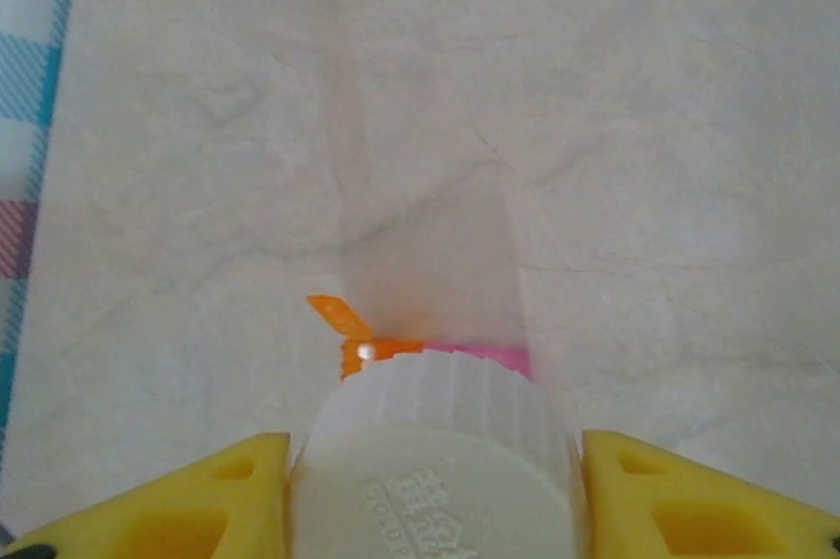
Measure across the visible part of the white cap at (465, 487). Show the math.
Physical size ≈ 3.6 cm
Edges: (293, 487), (580, 487)
Size in the image = 580 − 293 = 287 px
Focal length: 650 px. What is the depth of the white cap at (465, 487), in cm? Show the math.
Depth = focal length × physical size / size in the image = 650 × 3.6 / 287 = 8.2 cm
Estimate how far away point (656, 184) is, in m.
0.310
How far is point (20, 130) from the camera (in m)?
0.705
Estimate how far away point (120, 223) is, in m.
0.578
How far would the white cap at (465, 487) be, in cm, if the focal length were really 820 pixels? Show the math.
Depth = focal length × physical size / size in the image = 820 × 3.6 / 287 = 10.3 cm
